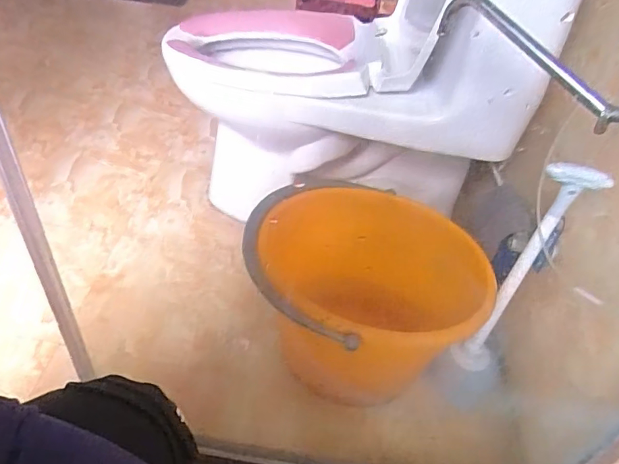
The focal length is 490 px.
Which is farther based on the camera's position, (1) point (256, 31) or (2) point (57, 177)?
(2) point (57, 177)

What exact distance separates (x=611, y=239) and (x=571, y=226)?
0.076 meters

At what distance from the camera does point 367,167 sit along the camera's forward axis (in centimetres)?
112.8

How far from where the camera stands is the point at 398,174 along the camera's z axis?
113.9cm

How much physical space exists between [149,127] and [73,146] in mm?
214

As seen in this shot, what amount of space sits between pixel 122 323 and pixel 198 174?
0.447 meters

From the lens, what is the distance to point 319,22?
106.5 cm

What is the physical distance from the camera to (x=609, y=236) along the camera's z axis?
26.66 inches

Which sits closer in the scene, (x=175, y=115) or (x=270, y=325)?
(x=270, y=325)

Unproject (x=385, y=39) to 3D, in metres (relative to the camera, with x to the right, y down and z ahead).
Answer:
(0.161, -0.409, 1.040)

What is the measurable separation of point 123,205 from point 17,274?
28.7cm

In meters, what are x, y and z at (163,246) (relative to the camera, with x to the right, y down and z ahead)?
(-0.323, 0.032, 1.061)

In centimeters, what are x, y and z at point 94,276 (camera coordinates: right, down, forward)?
(-44.1, 9.2, 97.7)

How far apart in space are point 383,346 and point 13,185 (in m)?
0.452

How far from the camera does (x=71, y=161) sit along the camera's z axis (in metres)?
1.265

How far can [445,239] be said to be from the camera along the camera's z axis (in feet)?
2.744

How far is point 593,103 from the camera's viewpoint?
52.3 cm

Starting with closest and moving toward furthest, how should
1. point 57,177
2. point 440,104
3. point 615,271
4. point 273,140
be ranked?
point 615,271 → point 440,104 → point 273,140 → point 57,177

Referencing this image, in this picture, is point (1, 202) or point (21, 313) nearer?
point (21, 313)

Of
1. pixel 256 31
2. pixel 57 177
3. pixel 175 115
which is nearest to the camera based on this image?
pixel 256 31

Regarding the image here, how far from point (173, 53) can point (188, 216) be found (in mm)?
382

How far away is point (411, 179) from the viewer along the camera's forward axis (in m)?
1.136

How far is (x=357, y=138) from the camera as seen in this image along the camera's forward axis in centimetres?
92.0
